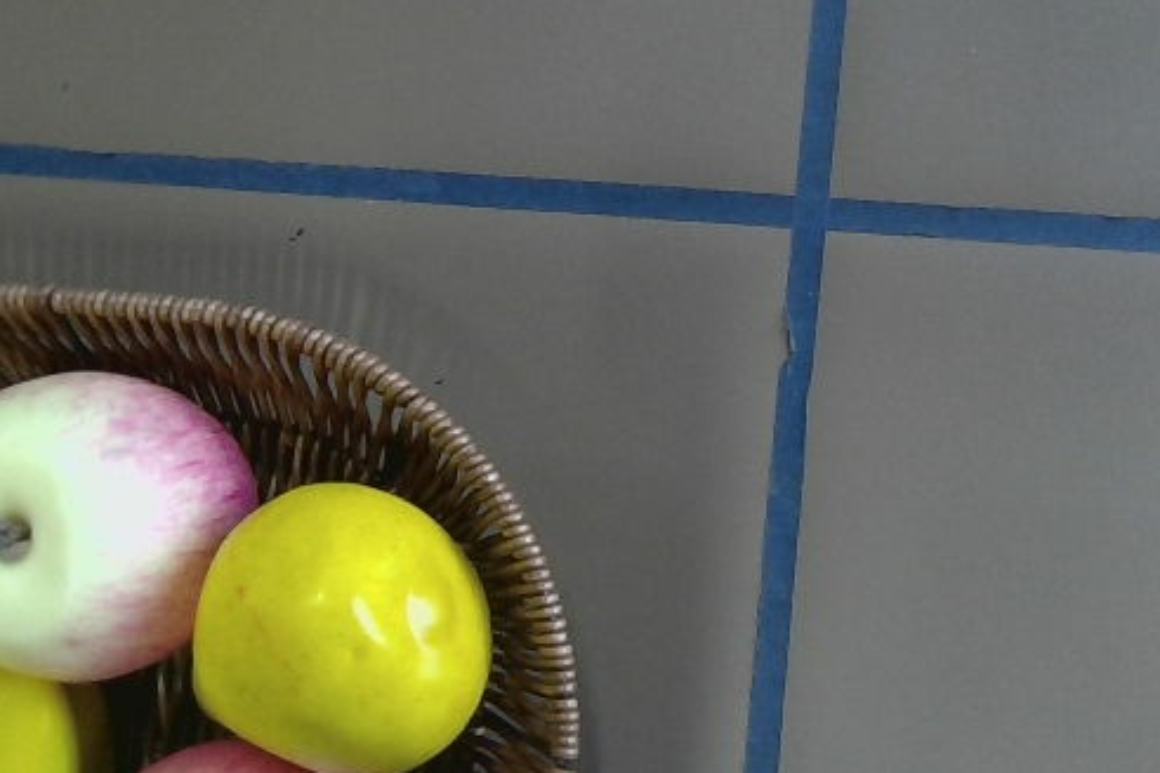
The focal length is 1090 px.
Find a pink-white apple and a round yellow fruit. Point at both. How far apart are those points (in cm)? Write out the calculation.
Pink-white apple: at (104, 486), depth ≈ 26.2 cm
Round yellow fruit: at (340, 646), depth ≈ 25.0 cm
Offset in the image plane ≈ 7.1 cm
Depth offset = 26.2 - 25.0 = 1.2 cm
Total distance = sqrt(offset in the image plane^2 + depth offset^2) = sqrt(7.1^2 + 1.2^2) = 7.2 cm
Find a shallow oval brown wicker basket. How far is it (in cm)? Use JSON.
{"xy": [319, 411], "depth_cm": 31.1}
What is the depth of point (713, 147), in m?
0.327
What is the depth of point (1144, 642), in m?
0.316
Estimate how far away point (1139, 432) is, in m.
0.315
